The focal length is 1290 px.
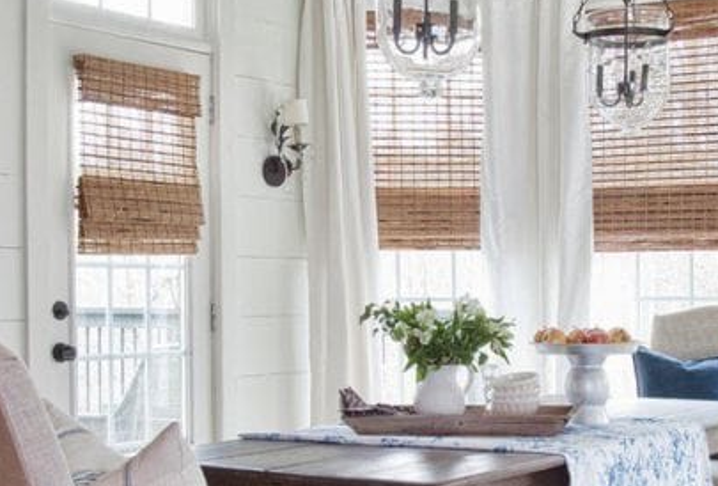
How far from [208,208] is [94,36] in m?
0.81

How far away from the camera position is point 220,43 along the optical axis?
5224mm

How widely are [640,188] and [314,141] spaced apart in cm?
141

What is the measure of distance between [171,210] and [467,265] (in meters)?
1.49

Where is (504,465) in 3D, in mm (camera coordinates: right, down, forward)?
(323, 496, 2847)

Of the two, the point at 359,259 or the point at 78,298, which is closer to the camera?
the point at 78,298

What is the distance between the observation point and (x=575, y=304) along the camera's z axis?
18.0 feet

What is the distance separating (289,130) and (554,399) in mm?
1897

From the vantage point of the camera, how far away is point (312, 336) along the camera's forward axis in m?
5.52

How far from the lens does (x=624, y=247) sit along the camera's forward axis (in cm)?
550

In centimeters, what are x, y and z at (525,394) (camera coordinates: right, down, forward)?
(46, 42, 353)

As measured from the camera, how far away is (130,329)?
485 cm

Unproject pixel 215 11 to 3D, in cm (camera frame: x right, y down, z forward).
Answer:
(-56, -91, 524)

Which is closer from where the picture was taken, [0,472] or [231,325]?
[0,472]

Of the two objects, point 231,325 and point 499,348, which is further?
point 231,325

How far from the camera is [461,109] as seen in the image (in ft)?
18.8

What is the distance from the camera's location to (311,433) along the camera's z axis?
350 cm

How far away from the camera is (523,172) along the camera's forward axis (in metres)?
5.65

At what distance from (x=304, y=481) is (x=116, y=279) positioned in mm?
2151

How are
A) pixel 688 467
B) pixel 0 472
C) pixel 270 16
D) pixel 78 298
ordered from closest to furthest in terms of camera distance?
pixel 0 472, pixel 688 467, pixel 78 298, pixel 270 16

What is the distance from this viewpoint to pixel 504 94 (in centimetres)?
568

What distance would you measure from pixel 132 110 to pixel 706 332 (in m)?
2.32

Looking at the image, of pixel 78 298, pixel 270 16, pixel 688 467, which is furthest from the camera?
pixel 270 16
